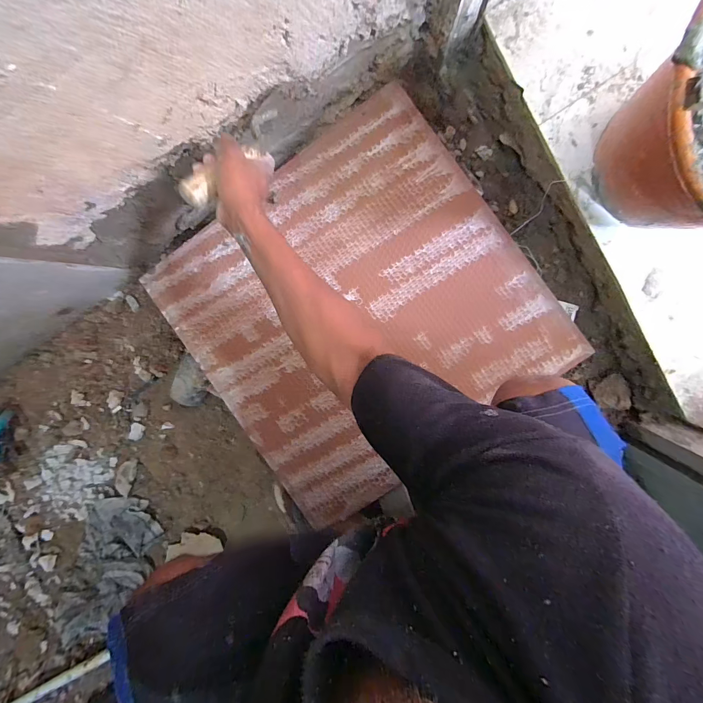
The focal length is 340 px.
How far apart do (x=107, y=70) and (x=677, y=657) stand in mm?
542

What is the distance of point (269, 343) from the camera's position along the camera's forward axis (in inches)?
24.90

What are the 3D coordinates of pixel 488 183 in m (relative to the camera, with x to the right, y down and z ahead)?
(0.249, -0.305, 0.615)

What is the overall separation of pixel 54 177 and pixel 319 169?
386mm

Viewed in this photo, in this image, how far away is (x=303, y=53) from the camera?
42.3 cm

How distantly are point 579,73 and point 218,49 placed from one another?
480mm

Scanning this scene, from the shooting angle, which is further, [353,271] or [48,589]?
[48,589]

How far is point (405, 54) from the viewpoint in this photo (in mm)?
577

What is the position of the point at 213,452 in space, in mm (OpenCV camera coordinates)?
(-296, 218, 729)

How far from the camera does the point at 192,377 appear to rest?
2.157 feet

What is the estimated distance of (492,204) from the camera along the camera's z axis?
0.62 meters

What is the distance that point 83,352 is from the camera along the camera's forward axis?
0.72m

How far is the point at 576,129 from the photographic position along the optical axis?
1.603 ft

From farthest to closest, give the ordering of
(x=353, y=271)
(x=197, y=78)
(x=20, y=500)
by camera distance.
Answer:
(x=20, y=500) → (x=353, y=271) → (x=197, y=78)

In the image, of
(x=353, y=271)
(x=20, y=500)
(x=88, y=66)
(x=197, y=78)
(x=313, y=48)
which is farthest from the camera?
(x=20, y=500)

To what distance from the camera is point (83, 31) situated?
27.3 cm

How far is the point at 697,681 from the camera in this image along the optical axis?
0.413 feet

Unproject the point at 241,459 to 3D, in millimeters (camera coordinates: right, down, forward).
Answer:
(-235, 230, 723)

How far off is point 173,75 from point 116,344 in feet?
1.85

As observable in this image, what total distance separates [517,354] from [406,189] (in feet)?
1.16

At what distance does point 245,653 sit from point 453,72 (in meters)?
0.83

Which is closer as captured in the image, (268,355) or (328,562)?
(328,562)

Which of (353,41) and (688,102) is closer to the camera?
(688,102)
